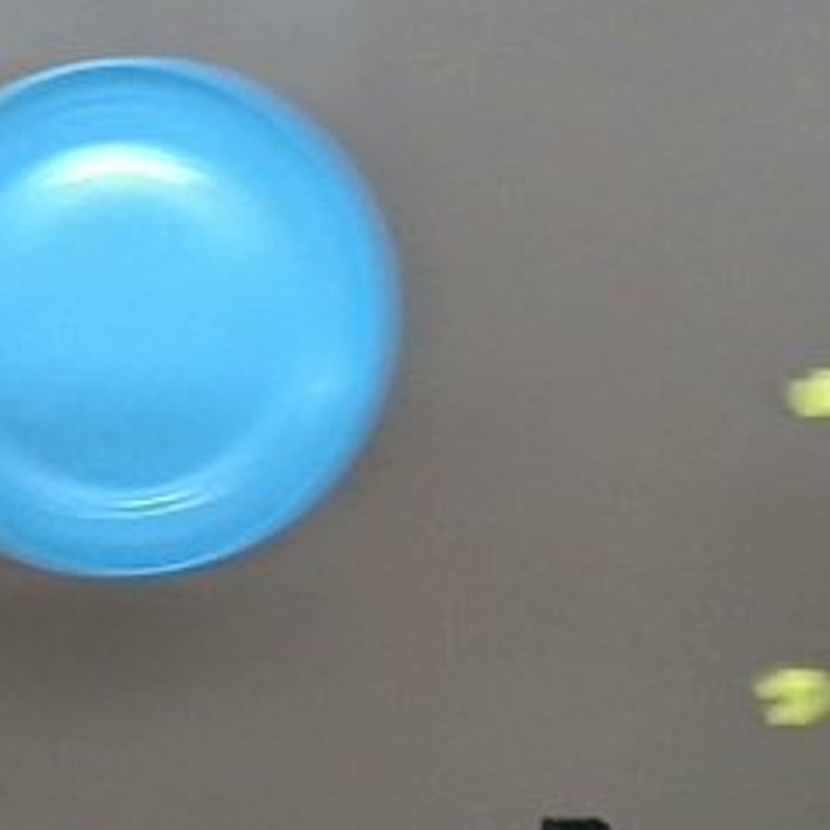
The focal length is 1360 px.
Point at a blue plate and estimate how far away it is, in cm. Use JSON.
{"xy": [127, 316], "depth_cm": 53.2}
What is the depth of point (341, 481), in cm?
56.5
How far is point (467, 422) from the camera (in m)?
0.57
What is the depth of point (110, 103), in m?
0.51
